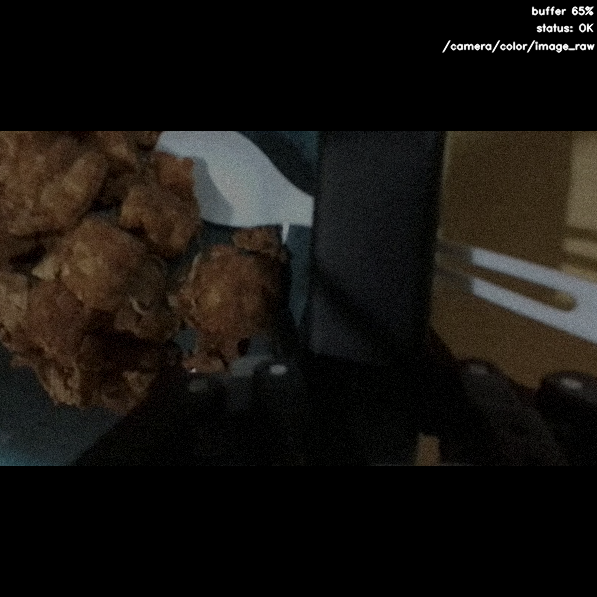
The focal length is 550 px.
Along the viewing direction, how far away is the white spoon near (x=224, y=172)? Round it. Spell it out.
seven inches
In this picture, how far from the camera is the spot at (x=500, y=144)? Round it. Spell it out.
seven inches
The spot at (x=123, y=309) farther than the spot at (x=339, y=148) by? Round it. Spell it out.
two inches
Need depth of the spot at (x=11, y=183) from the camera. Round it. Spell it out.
seven inches
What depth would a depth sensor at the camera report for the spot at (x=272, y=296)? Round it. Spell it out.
seven inches
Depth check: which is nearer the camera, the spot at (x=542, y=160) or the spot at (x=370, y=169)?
the spot at (x=370, y=169)
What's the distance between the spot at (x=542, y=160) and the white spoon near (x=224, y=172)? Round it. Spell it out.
four inches
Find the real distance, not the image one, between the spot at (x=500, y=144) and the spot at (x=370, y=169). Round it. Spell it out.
three inches
